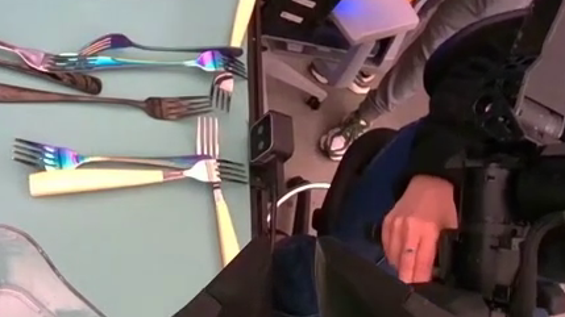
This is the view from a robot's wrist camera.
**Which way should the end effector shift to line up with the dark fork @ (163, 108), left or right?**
Left

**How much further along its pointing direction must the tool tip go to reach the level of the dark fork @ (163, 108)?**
~32.8 cm

